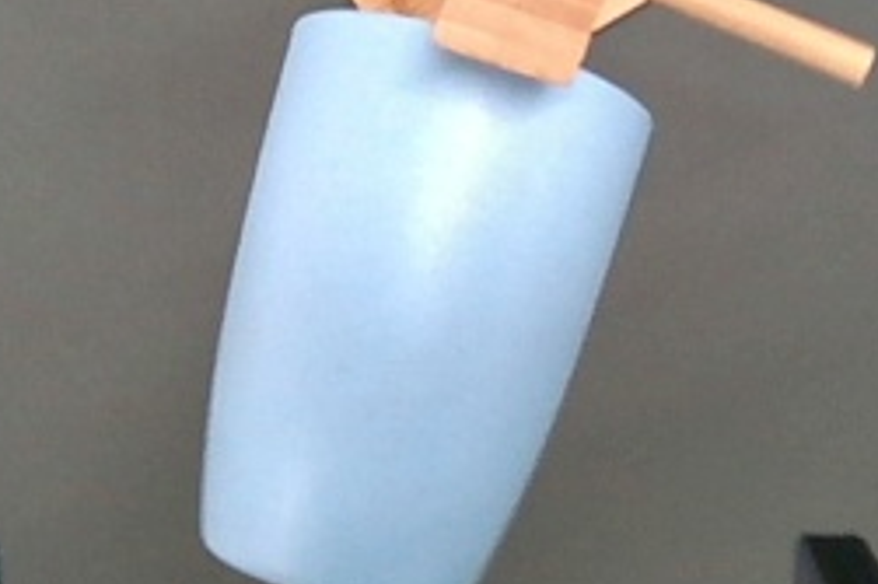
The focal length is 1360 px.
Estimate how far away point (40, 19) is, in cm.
57.0
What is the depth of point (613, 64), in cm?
57.3
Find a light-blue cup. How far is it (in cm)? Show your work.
Position in the image: (439, 197)
Endpoints: (236, 271), (573, 367)
Span in the image = sqrt((573 - 236)**2 + (367 - 271)**2) = 350 px
Physical span ~ 6.8 cm
Distance = focal length * physical span / span in the image = 1360 * 6.8 / 350 = 26.4 cm
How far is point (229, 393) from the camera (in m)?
0.263
